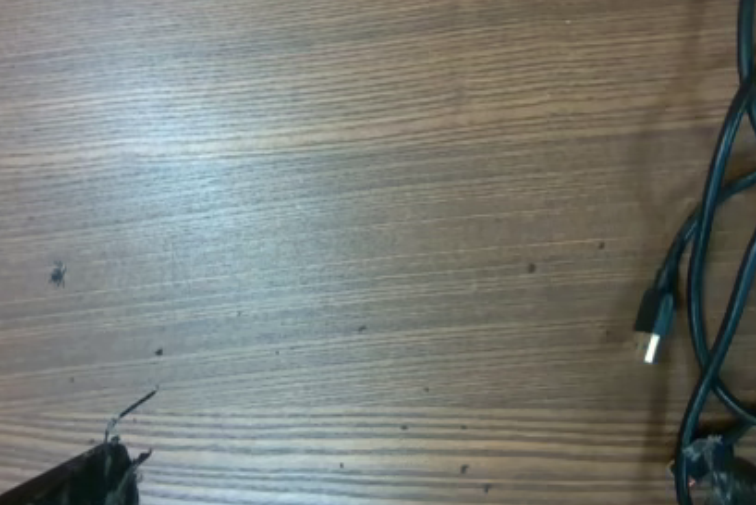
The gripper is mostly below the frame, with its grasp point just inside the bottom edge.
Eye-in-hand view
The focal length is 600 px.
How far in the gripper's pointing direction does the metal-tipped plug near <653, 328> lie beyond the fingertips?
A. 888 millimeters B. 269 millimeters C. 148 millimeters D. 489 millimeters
C.
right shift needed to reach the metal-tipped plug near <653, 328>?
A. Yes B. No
A.
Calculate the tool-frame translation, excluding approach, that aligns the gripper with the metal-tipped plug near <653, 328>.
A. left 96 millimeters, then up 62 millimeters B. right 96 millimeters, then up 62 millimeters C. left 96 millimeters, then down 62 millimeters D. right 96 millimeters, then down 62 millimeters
D.
